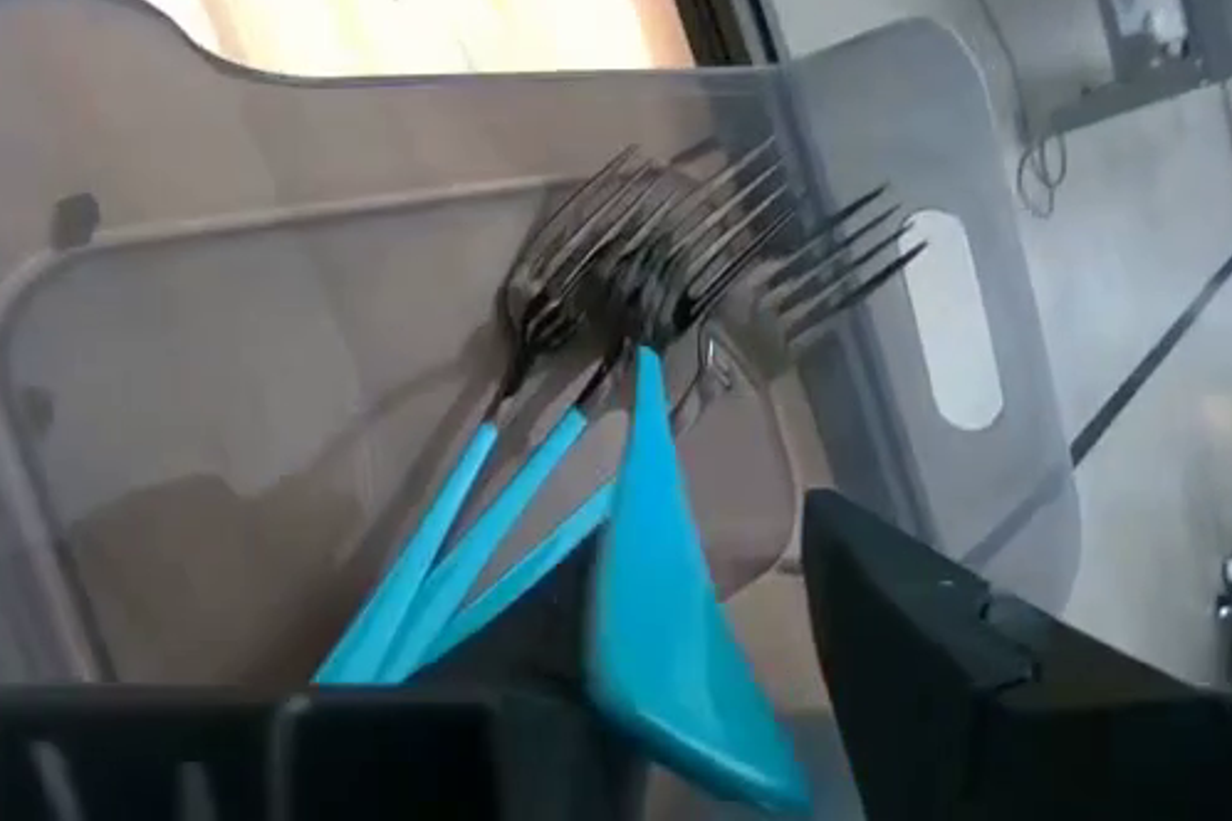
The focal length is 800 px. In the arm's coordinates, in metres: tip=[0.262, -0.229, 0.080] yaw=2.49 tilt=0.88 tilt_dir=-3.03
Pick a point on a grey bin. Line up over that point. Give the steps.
Grey bin: pixel (132, 327)
Going straight down, the gripper lands at: (482, 526)
Error right in the image ≈ -0.064 m
Error up in the image ≈ 0.033 m
Image right, in the arm's axes = (cos(yaw), sin(yaw)) = (cos(2.49), sin(2.49)) = (-0.795, 0.606)
Image up, in the arm's axes = (-sin(yaw), cos(yaw)) = (-0.606, -0.795)
Move = error right * image right + error up * image up = -0.064 * (-0.795, 0.606) + 0.033 * (-0.606, -0.795) = (0.031, -0.065) m
New position = tip + move = (0.262, -0.229) + (0.031, -0.065) = (0.293, -0.294) m
Distance to move = sqrt(0.031^2 + (-0.065)^2) = 0.072 m
Lined up before moving (within 0.02 m)? 0.072 >= 0.02, so no
